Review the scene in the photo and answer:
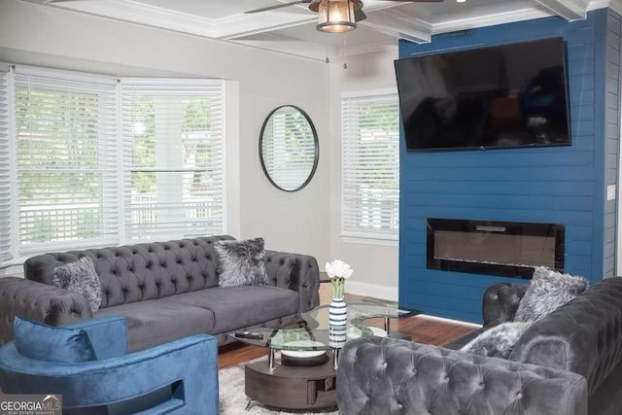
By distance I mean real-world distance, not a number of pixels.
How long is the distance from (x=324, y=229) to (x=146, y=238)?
2084 millimetres

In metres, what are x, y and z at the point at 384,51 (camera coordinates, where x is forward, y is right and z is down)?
(6.42, 0.76, -1.62)

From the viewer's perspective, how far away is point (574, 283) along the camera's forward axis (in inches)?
127

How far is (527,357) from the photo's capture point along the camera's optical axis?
2312 millimetres

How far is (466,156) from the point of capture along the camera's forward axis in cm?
555

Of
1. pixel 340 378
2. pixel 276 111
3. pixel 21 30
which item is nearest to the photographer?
pixel 340 378

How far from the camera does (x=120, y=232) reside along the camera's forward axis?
220 inches

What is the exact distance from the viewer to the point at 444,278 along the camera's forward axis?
19.0 feet

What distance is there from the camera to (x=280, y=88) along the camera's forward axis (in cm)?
638

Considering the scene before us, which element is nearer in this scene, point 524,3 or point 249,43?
point 524,3

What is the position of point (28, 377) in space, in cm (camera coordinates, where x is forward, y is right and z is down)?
(236, -108, 65)

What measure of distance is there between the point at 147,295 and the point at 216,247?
0.76 meters

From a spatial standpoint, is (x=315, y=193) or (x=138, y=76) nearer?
(x=138, y=76)

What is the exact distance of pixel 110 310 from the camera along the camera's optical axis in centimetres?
427

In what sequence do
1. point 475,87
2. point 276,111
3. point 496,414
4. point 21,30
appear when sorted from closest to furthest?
1. point 496,414
2. point 21,30
3. point 475,87
4. point 276,111

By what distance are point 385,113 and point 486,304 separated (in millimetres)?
3034

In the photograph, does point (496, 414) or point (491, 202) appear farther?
point (491, 202)

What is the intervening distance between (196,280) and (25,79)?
2090 mm

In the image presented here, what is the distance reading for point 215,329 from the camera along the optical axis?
4.43 metres

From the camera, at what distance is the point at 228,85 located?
235 inches

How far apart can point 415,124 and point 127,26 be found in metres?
2.65

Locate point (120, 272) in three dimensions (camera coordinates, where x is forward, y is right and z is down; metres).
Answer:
(4.55, -1.40, 0.48)

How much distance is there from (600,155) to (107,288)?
3880 millimetres
